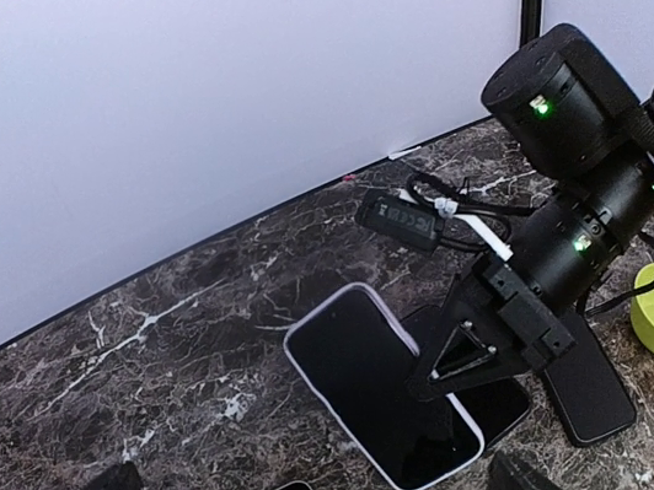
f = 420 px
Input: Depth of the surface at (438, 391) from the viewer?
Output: It's 24.9 centimetres away.
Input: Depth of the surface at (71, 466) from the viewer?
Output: It's 31.8 centimetres away.
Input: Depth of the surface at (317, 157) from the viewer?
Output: It's 61.4 centimetres away.
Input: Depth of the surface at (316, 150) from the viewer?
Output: It's 60.7 centimetres away.
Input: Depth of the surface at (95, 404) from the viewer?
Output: It's 37.3 centimetres away.
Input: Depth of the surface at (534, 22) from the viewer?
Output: It's 68.4 centimetres away.
